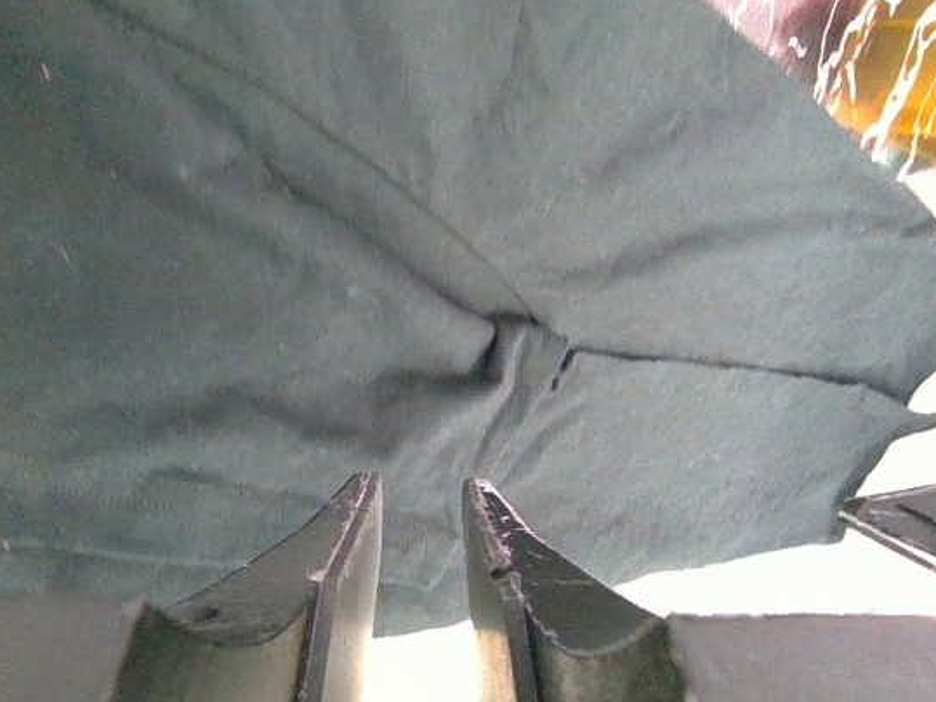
am I lined up on the black fabric at x=228, y=245 to within 37 mm
(yes/no) -> No.
Along the approach direction, how far must the gripper still advance to reach the black fabric at x=228, y=245? Tell me briefly. -> About 47 mm.
